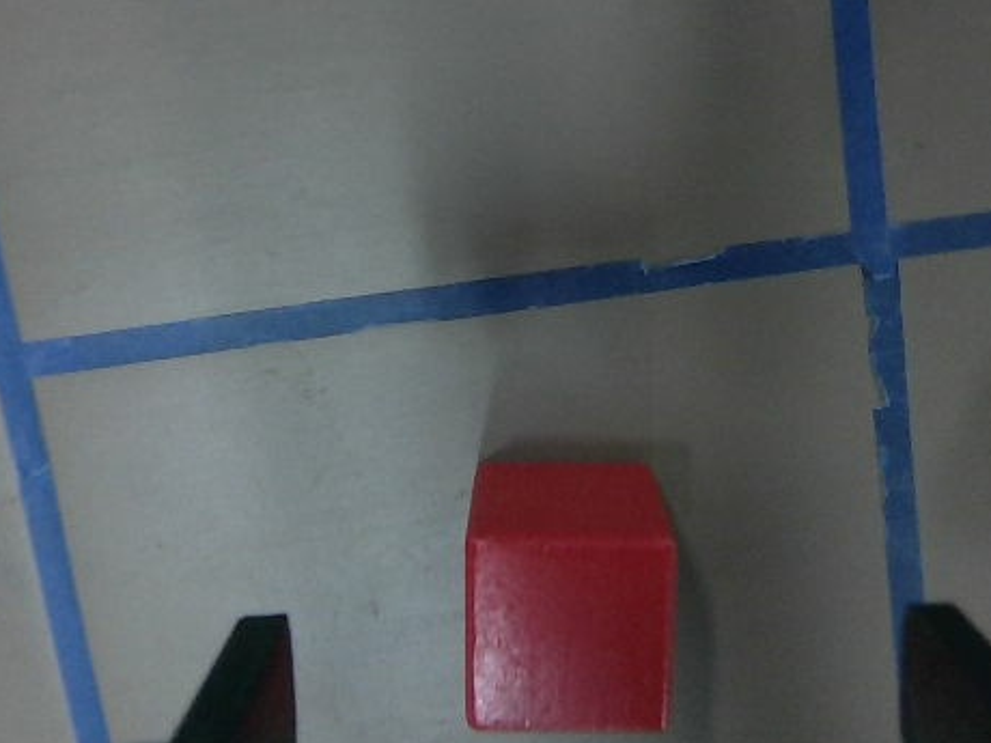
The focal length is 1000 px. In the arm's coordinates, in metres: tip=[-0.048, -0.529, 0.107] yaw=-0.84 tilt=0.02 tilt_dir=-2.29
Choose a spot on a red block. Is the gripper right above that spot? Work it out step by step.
Red block: pixel (571, 539)
Where the gripper would land: (559, 423)
Error right in the image ≈ 0.000 m
Error up in the image ≈ -0.015 m
Image right, in the arm's axes = (cos(yaw), sin(yaw)) = (cos(-0.84), sin(-0.84)) = (0.667, -0.745)
Image up, in the arm's axes = (-sin(yaw), cos(yaw)) = (0.745, 0.667)
Move = error right × image right + error up × image up = 0.000 × (0.667, -0.745) + (-0.015) × (0.745, 0.667) = (-0.011, -0.010) m
Goal = tip + move = (-0.048, -0.529) + (-0.011, -0.010) = (-0.059, -0.539) m
Length of the move = √((-0.011)² + (-0.010)²) = 0.015 m
Lined up (within 0.02 m)? 0.015 < 0.02, so yes
